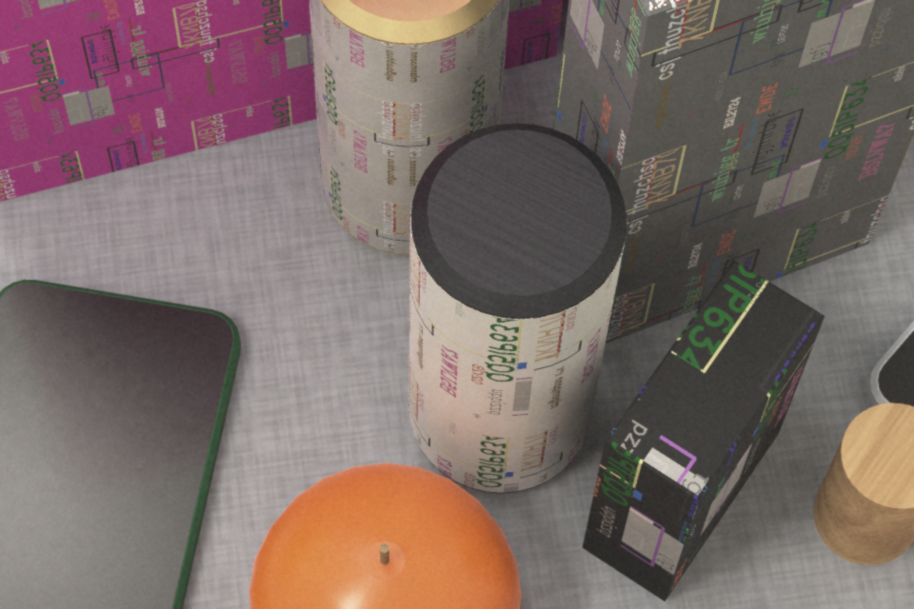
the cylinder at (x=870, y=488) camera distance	26.0 in
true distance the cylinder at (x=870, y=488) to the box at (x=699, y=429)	2.5 in
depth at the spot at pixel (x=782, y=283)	29.1 in
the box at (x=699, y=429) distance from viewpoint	24.6 in
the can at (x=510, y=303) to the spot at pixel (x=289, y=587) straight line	4.1 in
